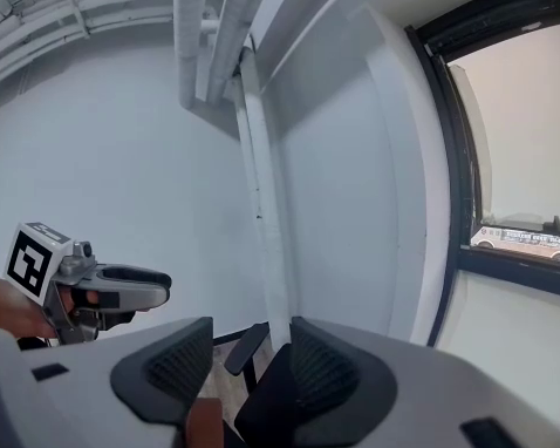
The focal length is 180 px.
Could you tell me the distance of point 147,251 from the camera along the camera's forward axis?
3.371ft

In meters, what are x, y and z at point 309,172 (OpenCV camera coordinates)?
(0.158, -0.264, 0.913)

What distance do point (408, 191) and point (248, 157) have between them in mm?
818

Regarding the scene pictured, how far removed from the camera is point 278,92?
96.5 cm

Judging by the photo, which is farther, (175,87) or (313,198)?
(175,87)

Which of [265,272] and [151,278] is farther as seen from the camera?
[265,272]

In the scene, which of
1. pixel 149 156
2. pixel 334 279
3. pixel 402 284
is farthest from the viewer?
pixel 149 156

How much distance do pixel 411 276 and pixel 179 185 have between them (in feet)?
4.474

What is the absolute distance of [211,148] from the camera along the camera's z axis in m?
1.214

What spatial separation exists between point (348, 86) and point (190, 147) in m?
1.080

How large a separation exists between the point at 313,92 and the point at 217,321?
5.537ft

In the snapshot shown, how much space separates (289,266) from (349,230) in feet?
2.038

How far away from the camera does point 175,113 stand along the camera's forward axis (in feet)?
3.508

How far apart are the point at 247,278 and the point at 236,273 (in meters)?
0.111

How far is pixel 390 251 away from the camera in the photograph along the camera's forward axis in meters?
0.578

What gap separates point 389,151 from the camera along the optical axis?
1.686 ft

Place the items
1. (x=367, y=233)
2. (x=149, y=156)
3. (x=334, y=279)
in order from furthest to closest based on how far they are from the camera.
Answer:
(x=149, y=156) > (x=334, y=279) > (x=367, y=233)

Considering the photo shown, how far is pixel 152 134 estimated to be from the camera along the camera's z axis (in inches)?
39.60

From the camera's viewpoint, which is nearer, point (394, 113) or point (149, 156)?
point (394, 113)

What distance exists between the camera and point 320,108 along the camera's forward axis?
73.1 cm

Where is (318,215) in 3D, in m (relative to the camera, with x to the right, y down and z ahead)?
(0.198, -0.046, 0.921)

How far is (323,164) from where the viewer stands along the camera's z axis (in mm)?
806

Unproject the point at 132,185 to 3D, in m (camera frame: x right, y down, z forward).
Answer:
(-1.009, -0.285, 0.963)
